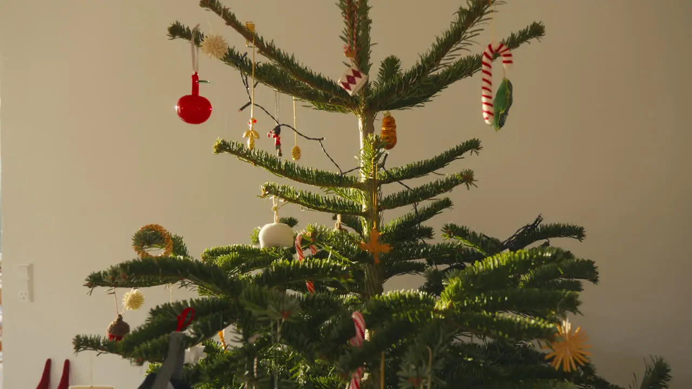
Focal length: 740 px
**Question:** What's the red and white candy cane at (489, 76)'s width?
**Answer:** Around 0.04 meters

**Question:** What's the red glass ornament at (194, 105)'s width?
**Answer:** Around 0.07 meters

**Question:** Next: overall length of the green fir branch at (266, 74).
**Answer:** Around 0.33 meters

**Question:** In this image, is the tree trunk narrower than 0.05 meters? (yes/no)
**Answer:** Yes

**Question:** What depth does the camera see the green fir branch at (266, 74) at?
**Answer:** Around 1.21 meters

